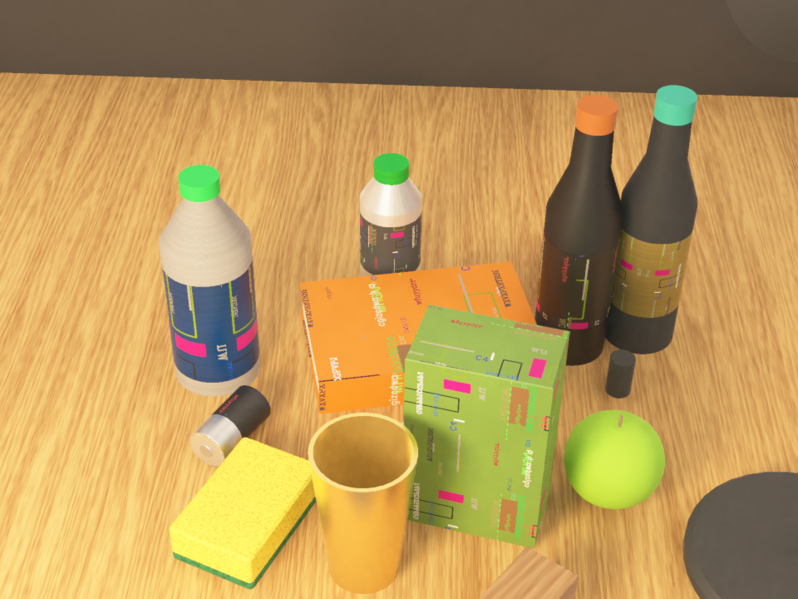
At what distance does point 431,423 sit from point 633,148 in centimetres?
56.4

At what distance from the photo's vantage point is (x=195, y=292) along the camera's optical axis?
38.88 inches

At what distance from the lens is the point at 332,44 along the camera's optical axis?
141.5cm

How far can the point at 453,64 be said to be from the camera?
4.672ft

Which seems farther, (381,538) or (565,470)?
(565,470)

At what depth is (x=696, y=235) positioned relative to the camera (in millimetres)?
1234

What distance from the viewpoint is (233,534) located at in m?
0.90

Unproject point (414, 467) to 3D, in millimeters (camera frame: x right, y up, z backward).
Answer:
(10, -108, -843)

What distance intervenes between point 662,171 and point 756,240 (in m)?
0.27

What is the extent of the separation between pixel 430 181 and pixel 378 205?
196 mm

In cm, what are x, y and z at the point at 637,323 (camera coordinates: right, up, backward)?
(19.7, -2.0, -108.1)

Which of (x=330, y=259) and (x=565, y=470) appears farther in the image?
(x=330, y=259)

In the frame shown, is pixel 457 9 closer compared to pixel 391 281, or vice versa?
pixel 391 281

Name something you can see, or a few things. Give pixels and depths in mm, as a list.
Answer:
- bottle (390, 219): 1112 mm
- cup (363, 514): 840 mm

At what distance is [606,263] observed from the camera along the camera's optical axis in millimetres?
1029

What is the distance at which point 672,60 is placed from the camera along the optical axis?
1.41 metres

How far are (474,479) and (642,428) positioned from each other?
0.13 metres

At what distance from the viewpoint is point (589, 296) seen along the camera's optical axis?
1043 millimetres
